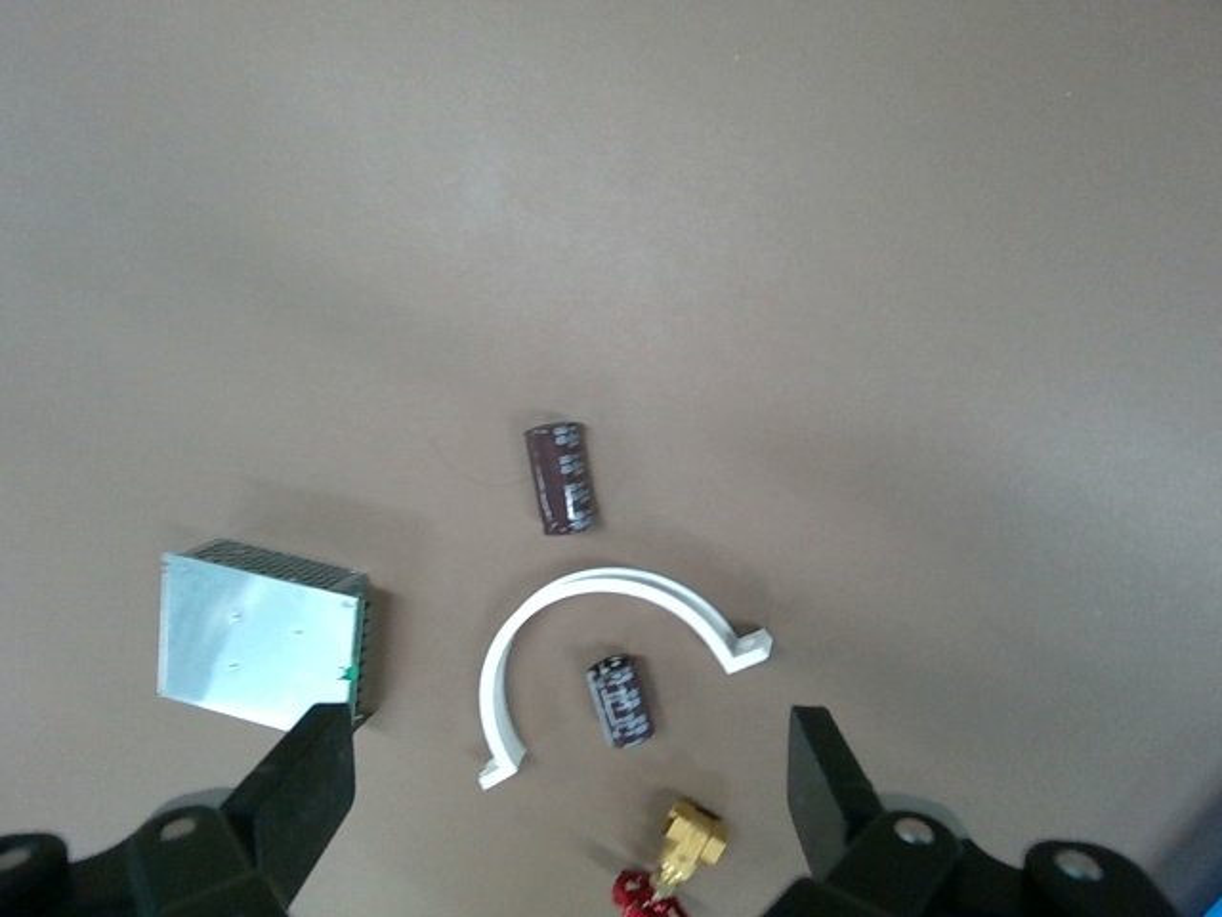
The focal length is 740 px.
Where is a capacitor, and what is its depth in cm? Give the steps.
Pixel: (560, 476)
Edges: (553, 422), (571, 533)
Size in pixels = √((571 − 553)² + (533 − 422)²) = 112 px
Real size ≈ 6.3 cm
Depth = focal length × real size / size in pixels = 740 × 6.3 / 112 = 41.6 cm
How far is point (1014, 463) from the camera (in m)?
0.40
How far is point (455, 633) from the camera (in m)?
0.47
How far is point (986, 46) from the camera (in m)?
0.37
